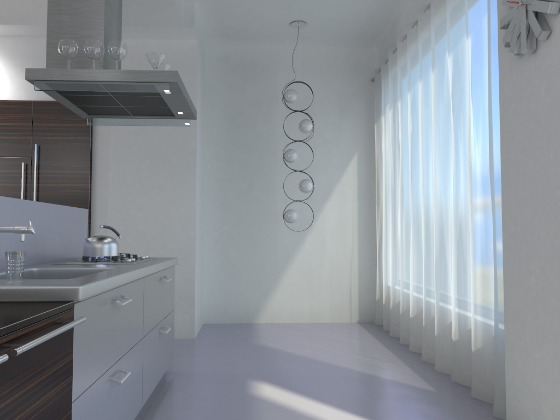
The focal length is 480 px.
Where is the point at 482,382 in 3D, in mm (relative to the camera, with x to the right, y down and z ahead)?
(1320, 1124, 3160)

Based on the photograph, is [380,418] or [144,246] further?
[144,246]

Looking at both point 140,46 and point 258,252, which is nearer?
point 140,46

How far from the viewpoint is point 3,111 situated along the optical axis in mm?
5064

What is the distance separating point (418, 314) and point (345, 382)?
1.20 metres

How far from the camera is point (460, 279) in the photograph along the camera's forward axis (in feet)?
11.5

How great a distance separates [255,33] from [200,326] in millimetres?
3542

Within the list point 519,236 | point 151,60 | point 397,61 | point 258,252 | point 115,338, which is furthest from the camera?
point 258,252

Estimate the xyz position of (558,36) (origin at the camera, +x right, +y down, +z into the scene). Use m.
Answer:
(1.30, -0.81, 2.27)

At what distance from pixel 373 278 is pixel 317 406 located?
125 inches

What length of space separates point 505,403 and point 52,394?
8.15 ft

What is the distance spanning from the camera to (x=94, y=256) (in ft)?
10.1

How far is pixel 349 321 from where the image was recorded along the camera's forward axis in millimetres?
6056

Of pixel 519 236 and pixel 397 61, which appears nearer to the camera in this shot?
pixel 519 236

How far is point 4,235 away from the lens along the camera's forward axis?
8.60ft

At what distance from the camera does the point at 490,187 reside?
3.15 metres

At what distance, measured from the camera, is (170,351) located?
3765mm

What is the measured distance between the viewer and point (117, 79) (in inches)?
116

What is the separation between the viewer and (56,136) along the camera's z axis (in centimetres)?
508

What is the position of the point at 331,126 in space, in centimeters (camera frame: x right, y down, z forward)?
(65, -107, 617)

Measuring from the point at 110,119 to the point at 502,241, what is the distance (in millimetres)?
3002

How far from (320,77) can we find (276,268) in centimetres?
249

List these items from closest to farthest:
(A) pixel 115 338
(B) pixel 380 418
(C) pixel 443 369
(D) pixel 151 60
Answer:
(A) pixel 115 338, (B) pixel 380 418, (D) pixel 151 60, (C) pixel 443 369
